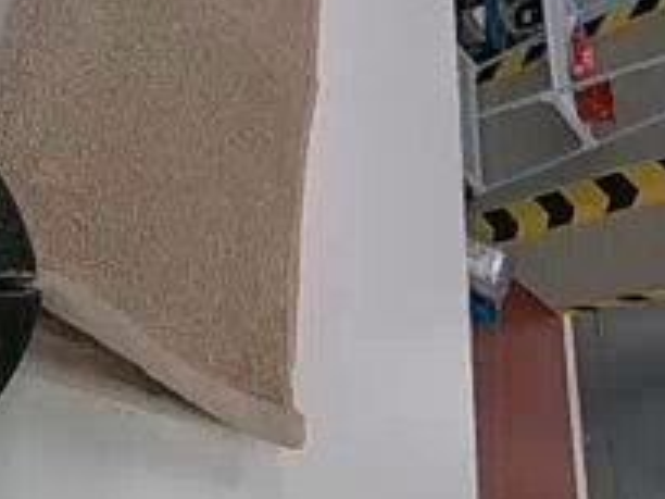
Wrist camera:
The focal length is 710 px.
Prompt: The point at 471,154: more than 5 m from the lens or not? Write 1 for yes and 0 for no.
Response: 0

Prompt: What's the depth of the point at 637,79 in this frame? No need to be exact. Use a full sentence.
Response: Relative to the camera, the point at 637,79 sits at a depth of 2.3 m.

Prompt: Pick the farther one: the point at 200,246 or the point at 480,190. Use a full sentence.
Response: Ranking the point at 200,246 and the point at 480,190 by depth, the farther comes out as the point at 480,190.

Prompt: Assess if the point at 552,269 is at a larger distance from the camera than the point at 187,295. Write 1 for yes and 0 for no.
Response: 1

